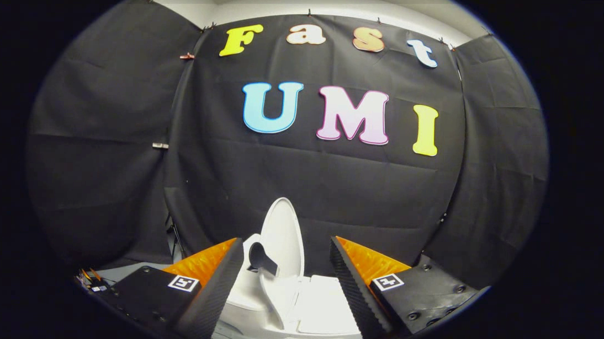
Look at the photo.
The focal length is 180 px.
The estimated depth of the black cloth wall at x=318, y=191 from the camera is 88.1 centimeters.
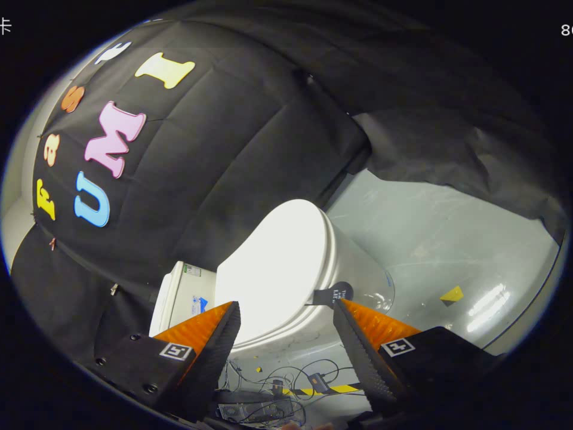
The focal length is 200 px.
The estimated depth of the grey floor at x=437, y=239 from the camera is 50.0 centimeters.
